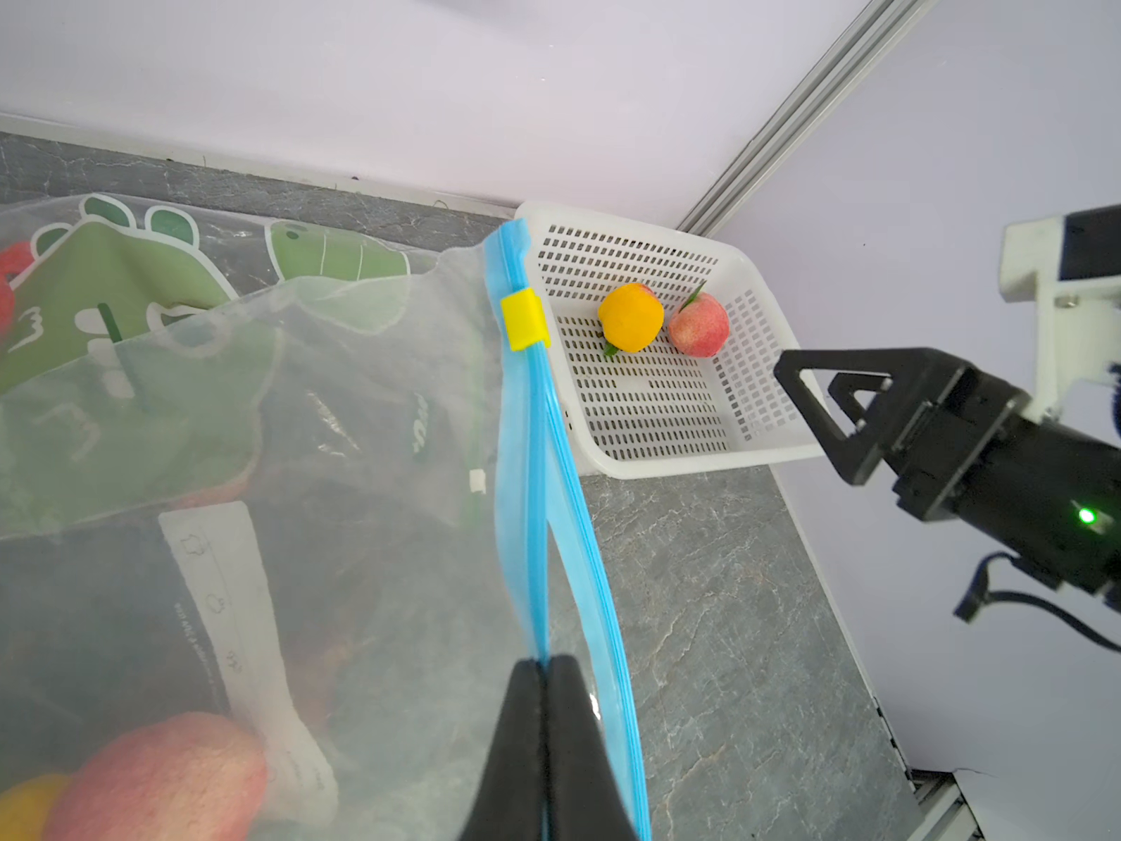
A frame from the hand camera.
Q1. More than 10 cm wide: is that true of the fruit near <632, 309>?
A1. Nope

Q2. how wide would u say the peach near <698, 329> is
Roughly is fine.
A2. Roughly 7 cm.

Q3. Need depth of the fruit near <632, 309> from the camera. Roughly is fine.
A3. It's roughly 52 cm from the lens.

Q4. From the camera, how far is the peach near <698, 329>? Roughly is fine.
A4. Maybe 57 cm.

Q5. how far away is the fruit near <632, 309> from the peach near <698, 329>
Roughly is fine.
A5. 10 cm or so.

